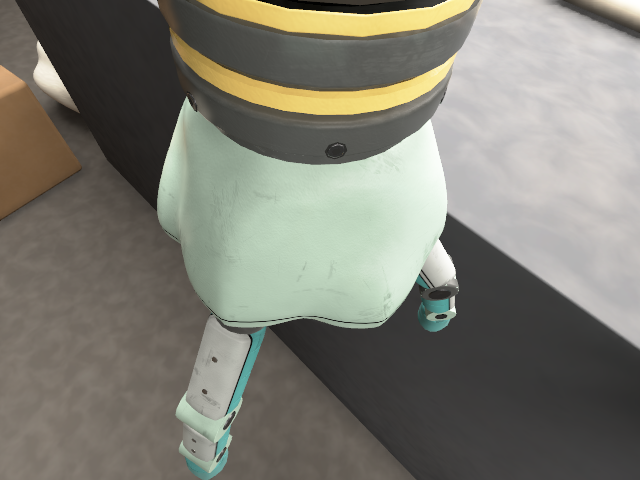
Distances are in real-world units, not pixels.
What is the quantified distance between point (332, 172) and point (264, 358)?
98.8cm

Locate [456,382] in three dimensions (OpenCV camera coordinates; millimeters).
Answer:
(164, 171, 435)

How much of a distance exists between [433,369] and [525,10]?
0.48 metres

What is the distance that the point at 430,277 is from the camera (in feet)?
0.51

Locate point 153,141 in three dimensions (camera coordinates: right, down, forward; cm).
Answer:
(-34.3, -20.3, 74.7)

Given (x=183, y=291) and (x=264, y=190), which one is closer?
(x=264, y=190)

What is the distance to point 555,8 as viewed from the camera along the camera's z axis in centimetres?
48.7

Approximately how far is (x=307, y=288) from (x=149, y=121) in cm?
71.3

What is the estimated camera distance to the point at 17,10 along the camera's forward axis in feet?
5.92

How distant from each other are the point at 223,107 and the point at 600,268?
0.30 metres

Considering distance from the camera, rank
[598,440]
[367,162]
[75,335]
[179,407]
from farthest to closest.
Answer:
[75,335] → [598,440] → [179,407] → [367,162]

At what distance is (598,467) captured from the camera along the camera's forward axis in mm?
337

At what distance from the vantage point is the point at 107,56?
63.6cm

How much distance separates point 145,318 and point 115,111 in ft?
1.81

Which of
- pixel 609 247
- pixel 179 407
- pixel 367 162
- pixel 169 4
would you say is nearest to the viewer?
pixel 169 4

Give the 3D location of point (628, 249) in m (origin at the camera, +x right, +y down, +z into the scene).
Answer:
(0.235, 0.007, 0.276)

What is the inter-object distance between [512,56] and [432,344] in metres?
0.34

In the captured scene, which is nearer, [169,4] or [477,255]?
[169,4]

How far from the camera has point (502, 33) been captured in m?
0.44

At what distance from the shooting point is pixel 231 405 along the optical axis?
0.420ft

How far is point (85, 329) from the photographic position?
0.99m

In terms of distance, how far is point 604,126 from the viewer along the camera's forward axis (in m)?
0.36
